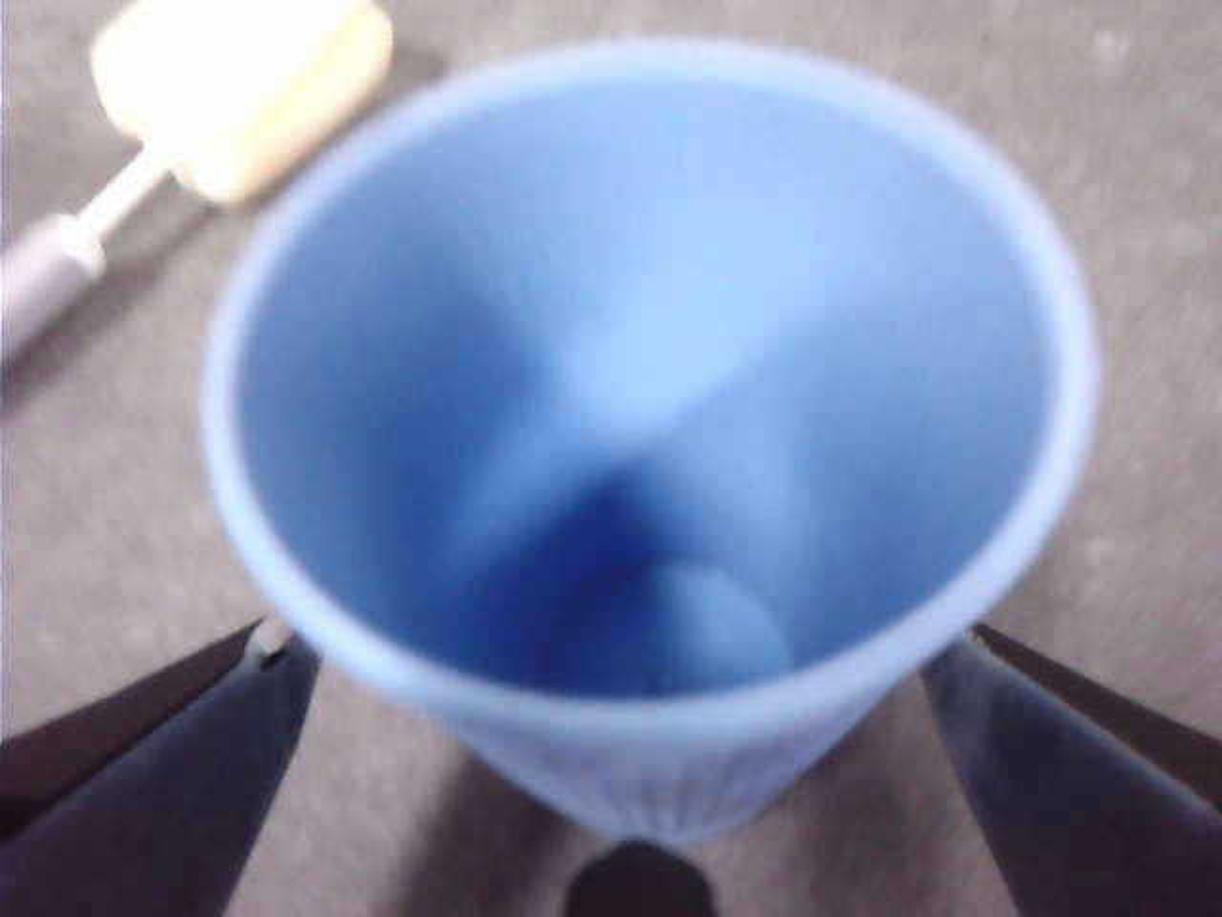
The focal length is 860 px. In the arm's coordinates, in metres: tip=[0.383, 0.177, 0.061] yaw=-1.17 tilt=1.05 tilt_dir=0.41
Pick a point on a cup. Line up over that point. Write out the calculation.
Cup: at (652, 381)
Going straight down, the gripper lands at: (627, 713)
Error right in the picture ~ 0.005 m
Error up in the picture ~ 0.032 m
Picture right, in the arm's axes = (cos(yaw), sin(yaw)) = (cos(-1.17), sin(-1.17)) = (0.390, -0.921)
Picture up, in the arm's axes = (-sin(yaw), cos(yaw)) = (0.921, 0.390)
Move = error right * picture right + error up * picture up = 0.005 * (0.390, -0.921) + 0.032 * (0.921, 0.390) = (0.031, 0.008) m
Goal = tip + move = (0.383, 0.177) + (0.031, 0.008) = (0.414, 0.185) m
Distance to move = sqrt(0.031**2 + 0.008**2) = 0.032 m
Lined up already (within 0.02 m)? 0.032 >= 0.02, so no
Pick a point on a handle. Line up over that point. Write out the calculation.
Handle: at (52, 258)
Going straight down, the gripper lands at: (627, 713)
Error right in the picture ~ -0.144 m
Error up in the picture ~ 0.111 m
Picture right, in the arm's axes = (cos(yaw), sin(yaw)) = (cos(-1.17), sin(-1.17)) = (0.390, -0.921)
Picture up, in the arm's axes = (-sin(yaw), cos(yaw)) = (0.921, 0.390)
Move = error right * picture right + error up * picture up = -0.144 * (0.390, -0.921) + 0.111 * (0.921, 0.390) = (0.046, 0.176) m
Goal = tip + move = (0.383, 0.177) + (0.046, 0.176) = (0.429, 0.353) m
Distance to move = sqrt(0.046**2 + 0.176**2) = 0.182 m
Lined up already (within 0.02 m)? 0.182 >= 0.02, so no
